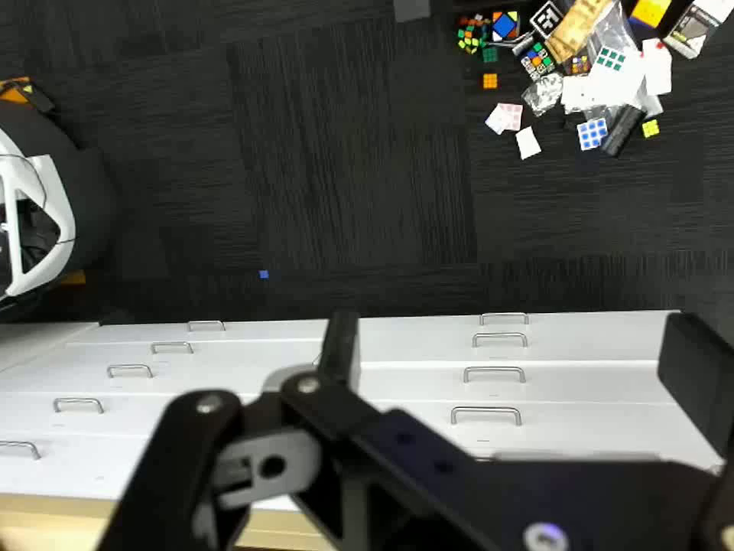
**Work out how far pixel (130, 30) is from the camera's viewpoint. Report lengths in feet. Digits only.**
5.1

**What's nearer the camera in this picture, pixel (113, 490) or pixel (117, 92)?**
pixel (113, 490)

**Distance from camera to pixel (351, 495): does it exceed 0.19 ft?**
Yes

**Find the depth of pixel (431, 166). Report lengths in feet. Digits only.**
4.6

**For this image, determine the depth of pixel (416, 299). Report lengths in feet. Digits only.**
5.0

